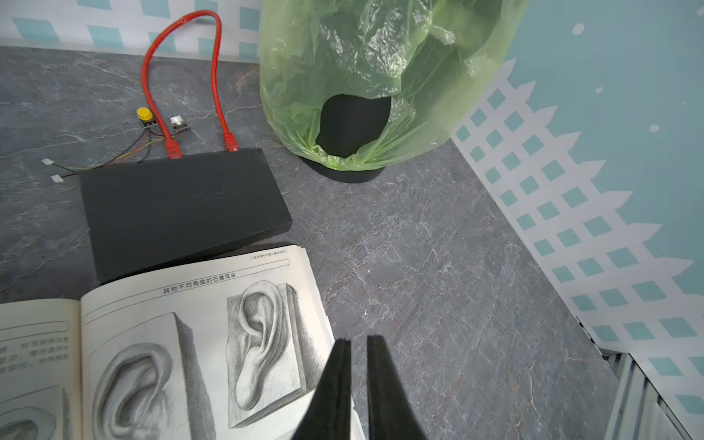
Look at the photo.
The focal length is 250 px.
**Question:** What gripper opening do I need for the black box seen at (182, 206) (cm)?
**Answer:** 10.2 centimetres or so.

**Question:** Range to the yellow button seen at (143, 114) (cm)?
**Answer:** Around 26.9 centimetres.

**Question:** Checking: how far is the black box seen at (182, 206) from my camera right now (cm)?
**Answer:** Estimated at 23.6 centimetres.

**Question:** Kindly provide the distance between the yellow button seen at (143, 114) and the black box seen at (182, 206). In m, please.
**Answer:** I get 0.119 metres.

